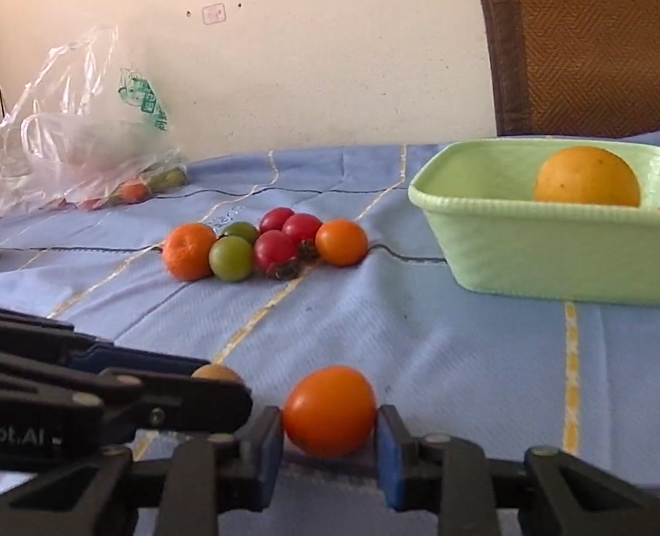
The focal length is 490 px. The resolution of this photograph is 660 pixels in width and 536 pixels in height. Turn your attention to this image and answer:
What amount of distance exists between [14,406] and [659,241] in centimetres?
23.4

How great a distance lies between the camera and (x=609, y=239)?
190 millimetres

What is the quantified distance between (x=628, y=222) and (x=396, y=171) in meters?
0.334

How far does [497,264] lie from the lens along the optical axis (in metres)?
0.225

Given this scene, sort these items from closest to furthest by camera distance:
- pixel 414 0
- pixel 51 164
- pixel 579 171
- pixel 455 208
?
pixel 455 208, pixel 579 171, pixel 414 0, pixel 51 164

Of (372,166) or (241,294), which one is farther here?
(372,166)

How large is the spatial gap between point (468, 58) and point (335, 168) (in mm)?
186

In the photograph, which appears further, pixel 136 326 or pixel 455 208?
pixel 136 326

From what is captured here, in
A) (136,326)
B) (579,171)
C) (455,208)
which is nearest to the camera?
(455,208)

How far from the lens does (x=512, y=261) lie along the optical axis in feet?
0.720

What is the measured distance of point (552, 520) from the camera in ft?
0.208

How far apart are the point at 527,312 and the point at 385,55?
14.64 inches

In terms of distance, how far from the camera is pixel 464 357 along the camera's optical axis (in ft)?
0.645

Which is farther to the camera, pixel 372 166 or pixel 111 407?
pixel 372 166

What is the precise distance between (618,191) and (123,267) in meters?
0.340

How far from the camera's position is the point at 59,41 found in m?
0.641

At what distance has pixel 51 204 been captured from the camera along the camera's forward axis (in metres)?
0.637

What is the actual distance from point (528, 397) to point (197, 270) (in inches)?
8.47

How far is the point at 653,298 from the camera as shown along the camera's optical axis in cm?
20.1

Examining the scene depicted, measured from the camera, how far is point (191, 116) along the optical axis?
2.024 feet

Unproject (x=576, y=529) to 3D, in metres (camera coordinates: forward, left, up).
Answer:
(0.056, -0.035, -0.036)

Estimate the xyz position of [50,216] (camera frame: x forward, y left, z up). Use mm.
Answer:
(593, 380, 76)

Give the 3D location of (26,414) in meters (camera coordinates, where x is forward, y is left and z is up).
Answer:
(0.087, 0.065, -0.030)
